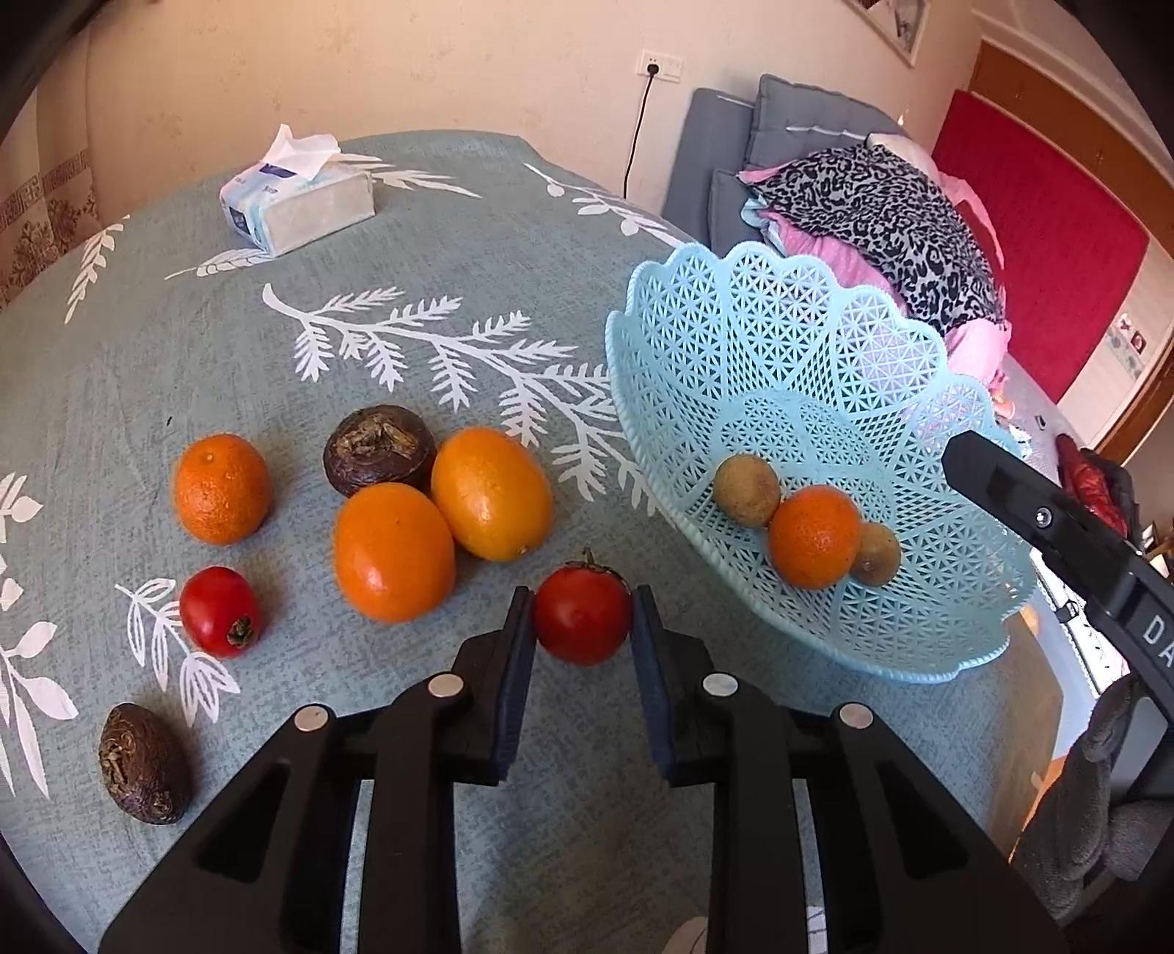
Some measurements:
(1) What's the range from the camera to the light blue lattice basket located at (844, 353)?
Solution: approx. 21.9cm
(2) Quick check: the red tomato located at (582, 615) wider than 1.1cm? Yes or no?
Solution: yes
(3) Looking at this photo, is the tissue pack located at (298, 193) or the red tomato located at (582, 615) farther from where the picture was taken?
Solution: the tissue pack
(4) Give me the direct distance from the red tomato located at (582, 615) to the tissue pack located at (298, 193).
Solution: approx. 31.4cm
